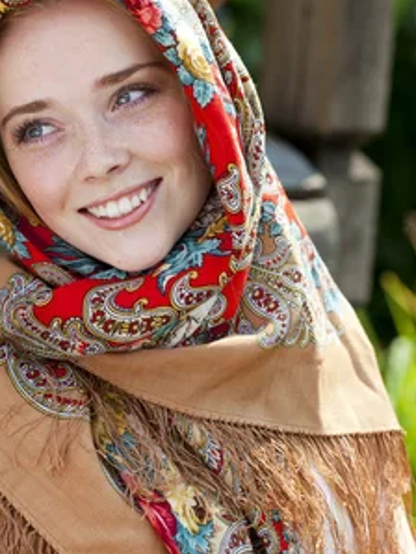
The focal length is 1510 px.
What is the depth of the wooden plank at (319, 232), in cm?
343.0
